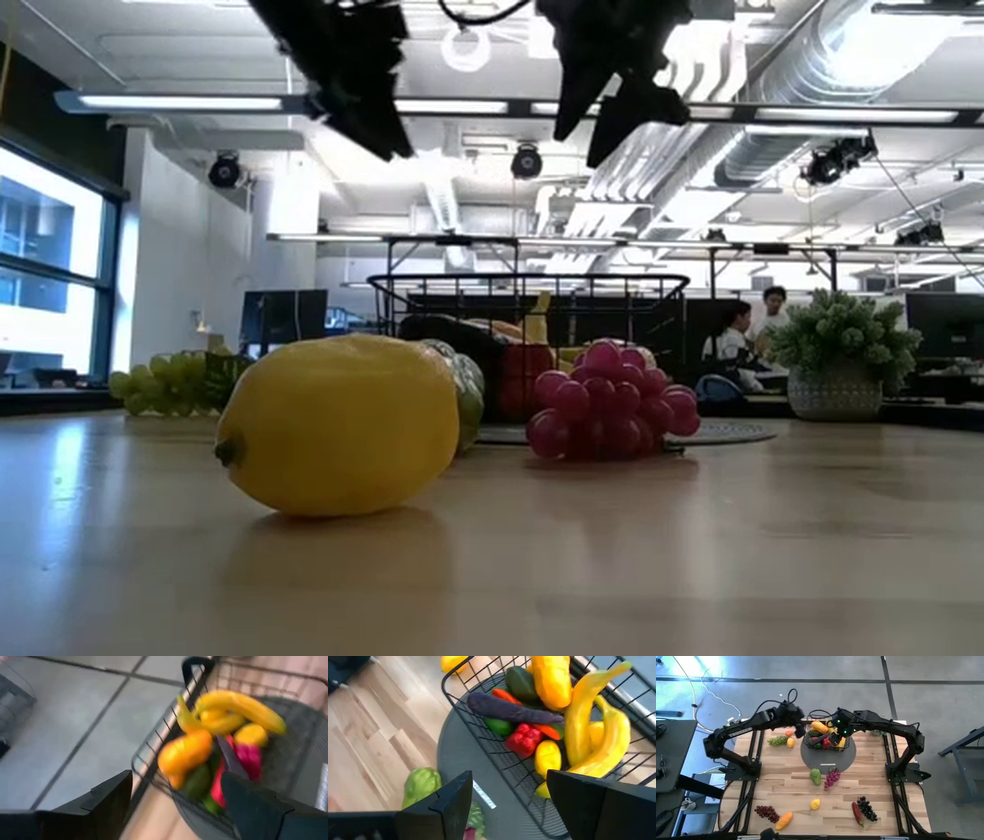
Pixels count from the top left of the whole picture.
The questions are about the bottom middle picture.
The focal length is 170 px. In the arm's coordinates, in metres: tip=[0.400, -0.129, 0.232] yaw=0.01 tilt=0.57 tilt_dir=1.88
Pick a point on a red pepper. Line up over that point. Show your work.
Red pepper: pixel (522, 740)
Spot straight below the gripper: (522, 778)
Gap right in the image ≈ 0.005 m
Gap up in the image ≈ 0.062 m
Image right, in the arm's axes = (cos(yaw), sin(yaw)) = (cos(0.01), sin(0.01)) = (1.000, 0.010)
Image up, in the arm's axes = (-sin(yaw), cos(yaw)) = (-0.010, 1.000)
Move = gap right × image right + gap up × image up = 0.005 × (1.000, 0.010) + 0.062 × (-0.010, 1.000) = (0.004, 0.062) m
Goal = tip + move = (0.400, -0.129) + (0.004, 0.062) = (0.404, -0.067) m
Distance to move = √(0.004² + 0.062²) = 0.062 m
Lined up before the move (within 0.02 m)? 0.062 ≥ 0.02, so no
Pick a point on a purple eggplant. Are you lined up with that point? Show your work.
Purple eggplant: pixel (512, 709)
Spot straight below the gripper: (522, 778)
Gap right in the image ≈ -0.010 m
Gap up in the image ≈ 0.109 m
Image right, in the arm's axes = (cos(yaw), sin(yaw)) = (cos(0.01), sin(0.01)) = (1.000, 0.010)
Image up, in the arm's axes = (-sin(yaw), cos(yaw)) = (-0.010, 1.000)
Move = gap right × image right + gap up × image up = -0.010 × (1.000, 0.010) + 0.109 × (-0.010, 1.000) = (-0.011, 0.109) m
Goal = tip + move = (0.400, -0.129) + (-0.011, 0.109) = (0.389, -0.020) m
Distance to move = √((-0.011)² + 0.109²) = 0.110 m
Lined up (within 0.02 m)? 0.110 ≥ 0.02, so no
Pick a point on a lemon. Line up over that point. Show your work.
Lemon: pixel (548, 756)
Spot straight below the gripper: (522, 778)
Gap right in the image ≈ 0.047 m
Gap up in the image ≈ 0.039 m
Image right, in the arm's axes = (cos(yaw), sin(yaw)) = (cos(0.01), sin(0.01)) = (1.000, 0.010)
Image up, in the arm's axes = (-sin(yaw), cos(yaw)) = (-0.010, 1.000)
Move = gap right × image right + gap up × image up = 0.047 × (1.000, 0.010) + 0.039 × (-0.010, 1.000) = (0.047, 0.039) m
Goal = tip + move = (0.400, -0.129) + (0.047, 0.039) = (0.447, -0.090) m
Distance to move = √(0.047² + 0.039²) = 0.061 m
Lined up before the move (within 0.02 m)? 0.061 ≥ 0.02, so no
